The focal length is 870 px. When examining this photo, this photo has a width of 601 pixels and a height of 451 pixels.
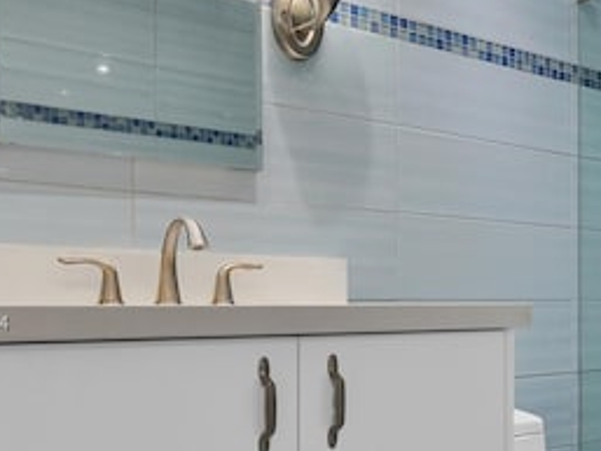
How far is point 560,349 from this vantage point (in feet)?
7.66

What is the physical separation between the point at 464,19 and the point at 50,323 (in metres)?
1.57

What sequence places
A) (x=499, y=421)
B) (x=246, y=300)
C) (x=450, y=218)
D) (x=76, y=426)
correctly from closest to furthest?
(x=76, y=426) < (x=499, y=421) < (x=246, y=300) < (x=450, y=218)

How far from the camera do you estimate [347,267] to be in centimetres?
200

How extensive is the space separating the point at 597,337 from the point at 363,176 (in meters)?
0.87

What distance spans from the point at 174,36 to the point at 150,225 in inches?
15.1

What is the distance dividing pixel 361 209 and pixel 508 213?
479 mm

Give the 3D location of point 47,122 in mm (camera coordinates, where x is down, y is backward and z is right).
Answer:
(-178, -1713, -442)

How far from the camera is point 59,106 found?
68.0 inches

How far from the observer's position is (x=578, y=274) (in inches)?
95.0

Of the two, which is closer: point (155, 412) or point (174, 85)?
point (155, 412)

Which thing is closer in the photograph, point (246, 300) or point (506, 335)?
point (506, 335)

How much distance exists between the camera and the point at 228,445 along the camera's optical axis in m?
1.11

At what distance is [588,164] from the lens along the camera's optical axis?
245 cm

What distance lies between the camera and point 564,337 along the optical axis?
2350 millimetres

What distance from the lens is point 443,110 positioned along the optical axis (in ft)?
7.25

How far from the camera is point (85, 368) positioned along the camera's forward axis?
1.05 metres

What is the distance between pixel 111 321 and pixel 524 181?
5.07ft

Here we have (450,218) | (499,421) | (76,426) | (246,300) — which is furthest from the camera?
(450,218)

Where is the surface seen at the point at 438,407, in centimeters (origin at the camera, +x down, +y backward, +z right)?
(27, -128, 21)

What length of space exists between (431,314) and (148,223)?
71cm

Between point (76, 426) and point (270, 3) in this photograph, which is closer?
point (76, 426)

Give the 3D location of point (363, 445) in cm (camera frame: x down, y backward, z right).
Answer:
(31, -121, 9)
